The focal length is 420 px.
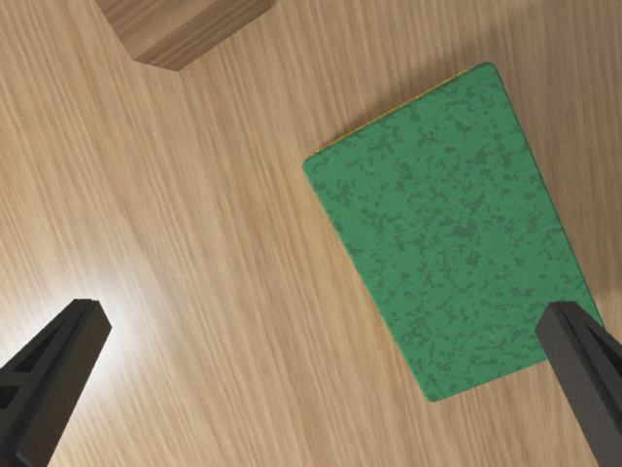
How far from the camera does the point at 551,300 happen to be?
149 millimetres

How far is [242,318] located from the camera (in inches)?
7.68

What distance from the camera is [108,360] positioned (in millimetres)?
208

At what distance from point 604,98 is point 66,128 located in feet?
0.701

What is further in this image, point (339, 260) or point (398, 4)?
point (339, 260)

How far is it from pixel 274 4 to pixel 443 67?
6.8 cm

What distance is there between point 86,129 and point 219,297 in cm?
9.1

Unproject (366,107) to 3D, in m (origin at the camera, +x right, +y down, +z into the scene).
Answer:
(0.022, -0.049, 0.165)

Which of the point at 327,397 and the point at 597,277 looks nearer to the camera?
the point at 597,277

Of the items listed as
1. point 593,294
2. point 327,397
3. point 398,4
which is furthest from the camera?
point 327,397

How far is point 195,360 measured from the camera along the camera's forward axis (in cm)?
20.3

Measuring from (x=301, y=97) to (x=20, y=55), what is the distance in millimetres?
117

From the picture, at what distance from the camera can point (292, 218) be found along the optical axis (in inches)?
7.09

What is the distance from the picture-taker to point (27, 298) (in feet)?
0.667

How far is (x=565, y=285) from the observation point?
0.147 metres

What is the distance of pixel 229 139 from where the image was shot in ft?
0.570

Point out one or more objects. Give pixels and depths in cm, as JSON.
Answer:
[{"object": "sponge", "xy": [451, 231], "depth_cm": 14.6}]

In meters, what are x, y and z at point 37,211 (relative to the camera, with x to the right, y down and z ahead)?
(-0.124, -0.010, 0.191)
